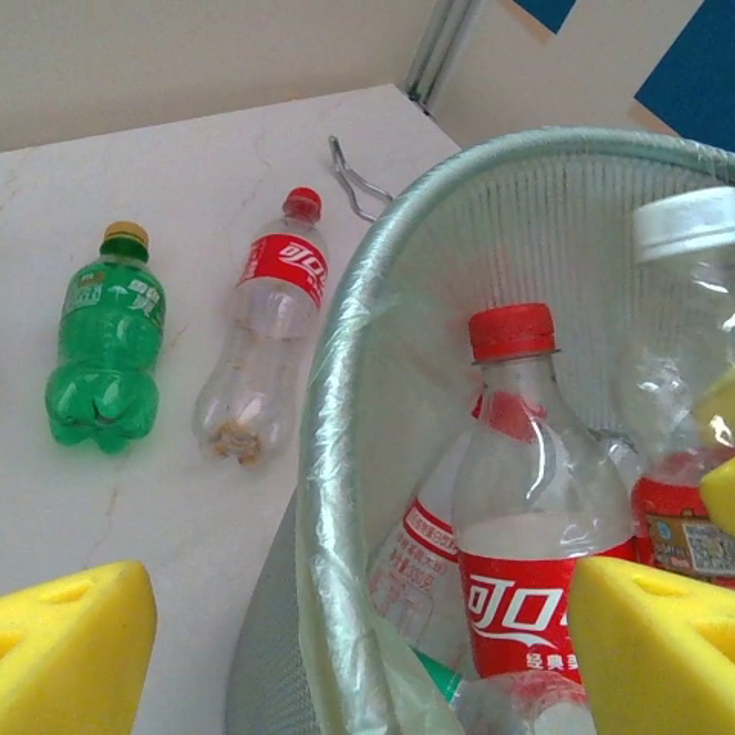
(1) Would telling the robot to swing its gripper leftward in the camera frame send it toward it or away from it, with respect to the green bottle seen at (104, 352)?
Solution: Toward it
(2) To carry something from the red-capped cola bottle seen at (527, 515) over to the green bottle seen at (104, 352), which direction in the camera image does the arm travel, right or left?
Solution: Left
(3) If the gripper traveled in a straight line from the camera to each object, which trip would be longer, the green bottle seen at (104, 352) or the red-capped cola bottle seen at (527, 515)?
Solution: The green bottle
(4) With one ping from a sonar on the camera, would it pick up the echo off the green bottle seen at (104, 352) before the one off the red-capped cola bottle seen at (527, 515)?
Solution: No
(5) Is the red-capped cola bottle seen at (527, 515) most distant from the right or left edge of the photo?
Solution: Left
